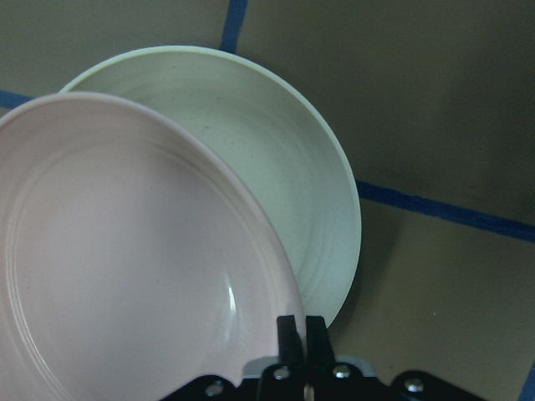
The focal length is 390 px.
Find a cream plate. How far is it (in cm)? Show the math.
Position in the image: (232, 104)
Edges: (135, 50), (358, 253)
Span in the image = sqrt((358 - 135)^2 + (253 - 50)^2) = 302 px
Actual span ≈ 16.2 cm
Distance from the camera = focal length * actual span / span in the image = 390 * 16.2 / 302 = 20.9 cm
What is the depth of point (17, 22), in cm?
22.8
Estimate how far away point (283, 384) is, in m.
0.11
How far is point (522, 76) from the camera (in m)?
0.22
